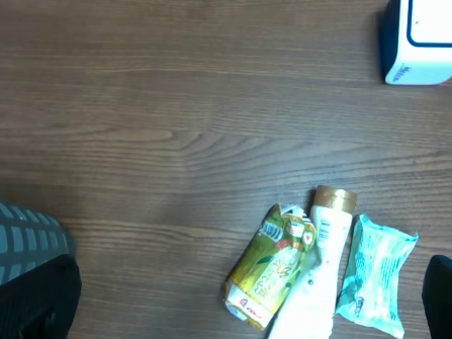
(1) If a spotlight sweeping sideways lit the white barcode scanner first and then the gold cap at [333, 197], which way was it moving, left or right?
Solution: left
(2) To bring the packet at [261, 279] into the middle of the view after focusing on the gold cap at [333, 197], should I tell the operator to pan right or left?
Solution: left
(3) Mirror the photo across its vertical centre line. From the white barcode scanner, which way is the packet at [261, 279] now, right or left?
Solution: right
